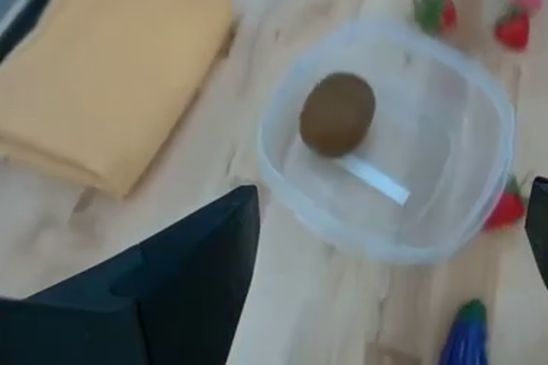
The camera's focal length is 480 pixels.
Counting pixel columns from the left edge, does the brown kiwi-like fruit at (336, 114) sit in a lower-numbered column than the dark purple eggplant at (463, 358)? yes
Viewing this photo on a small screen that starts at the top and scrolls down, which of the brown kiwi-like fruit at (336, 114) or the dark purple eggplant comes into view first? the brown kiwi-like fruit
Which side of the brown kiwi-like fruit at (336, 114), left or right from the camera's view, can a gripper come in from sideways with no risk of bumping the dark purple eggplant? left
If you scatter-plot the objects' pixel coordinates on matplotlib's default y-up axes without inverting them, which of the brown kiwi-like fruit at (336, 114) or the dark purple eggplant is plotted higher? the dark purple eggplant
